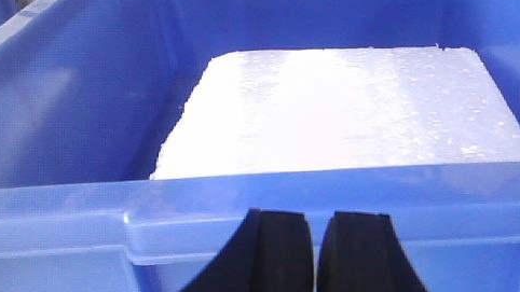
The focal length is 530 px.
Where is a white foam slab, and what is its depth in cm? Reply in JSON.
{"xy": [346, 107], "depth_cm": 40.9}
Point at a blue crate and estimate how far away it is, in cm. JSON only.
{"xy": [325, 209], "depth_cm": 16.4}
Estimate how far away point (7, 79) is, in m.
0.285
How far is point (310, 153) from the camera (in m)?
0.354
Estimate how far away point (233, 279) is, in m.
0.090
